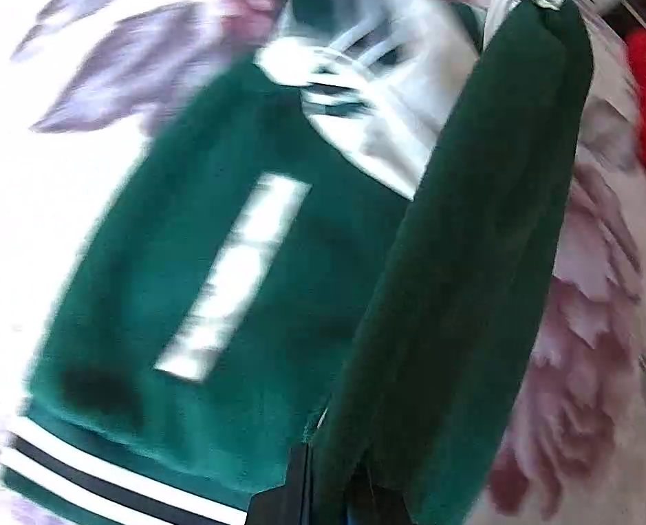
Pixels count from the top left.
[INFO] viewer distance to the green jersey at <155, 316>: 0.242 m
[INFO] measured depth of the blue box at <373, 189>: Not in view
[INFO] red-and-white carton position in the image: No red-and-white carton in this image
